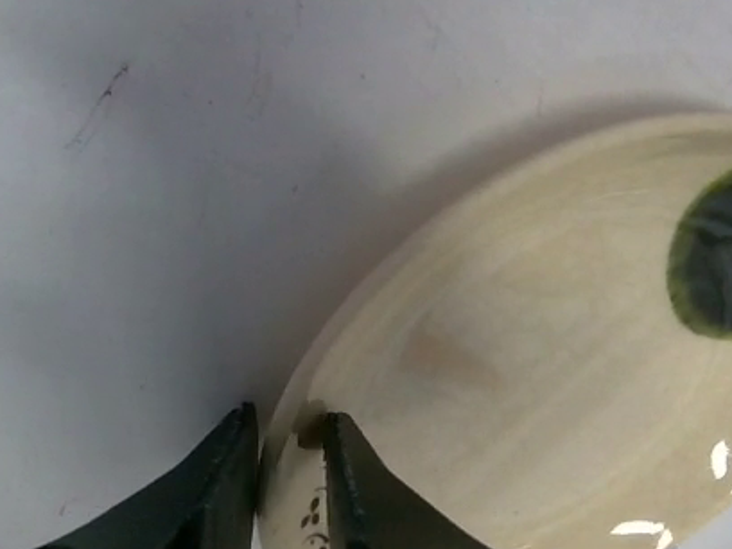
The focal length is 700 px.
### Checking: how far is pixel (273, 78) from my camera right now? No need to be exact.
approx. 4 inches

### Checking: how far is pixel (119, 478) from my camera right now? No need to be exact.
approx. 6 inches

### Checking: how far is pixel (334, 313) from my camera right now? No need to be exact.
approx. 6 inches

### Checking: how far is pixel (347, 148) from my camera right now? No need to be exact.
approx. 5 inches

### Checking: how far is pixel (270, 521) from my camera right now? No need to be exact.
approx. 6 inches

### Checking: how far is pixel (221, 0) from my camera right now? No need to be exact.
approx. 4 inches

